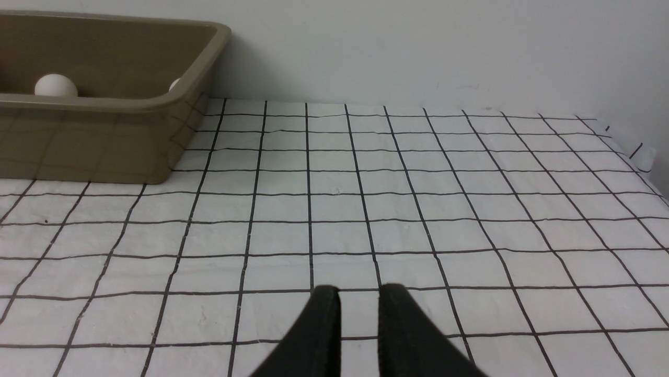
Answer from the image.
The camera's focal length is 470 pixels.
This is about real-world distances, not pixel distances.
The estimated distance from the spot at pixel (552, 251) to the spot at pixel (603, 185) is 13.4 cm.
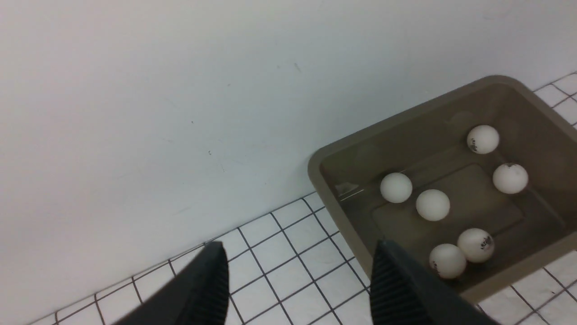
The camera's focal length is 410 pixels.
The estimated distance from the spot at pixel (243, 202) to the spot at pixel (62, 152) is 22.5 cm.
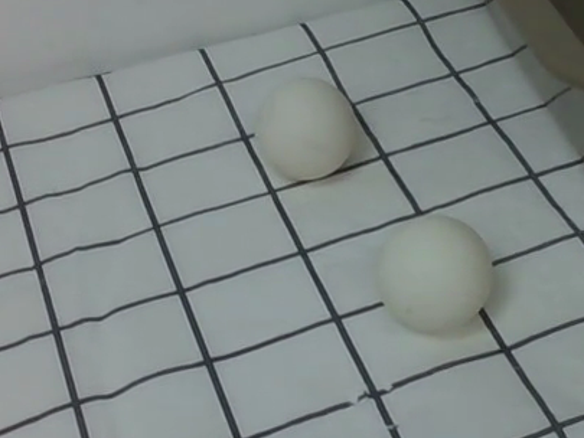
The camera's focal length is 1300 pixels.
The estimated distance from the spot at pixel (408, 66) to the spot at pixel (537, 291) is 15.0 cm.
